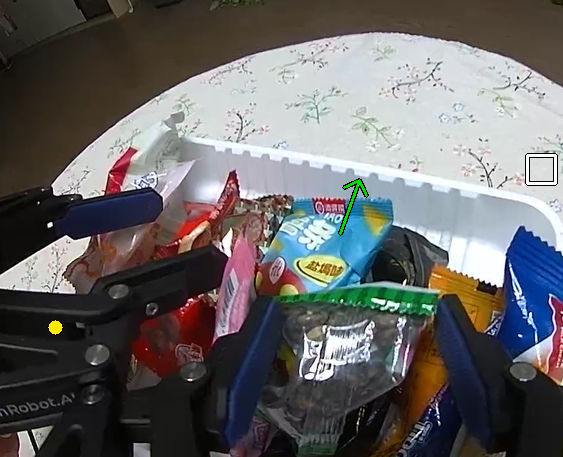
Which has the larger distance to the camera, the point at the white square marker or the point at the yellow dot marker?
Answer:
the point at the white square marker
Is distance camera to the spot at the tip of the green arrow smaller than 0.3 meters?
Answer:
yes
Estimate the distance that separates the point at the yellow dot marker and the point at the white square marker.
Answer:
approx. 0.252 meters
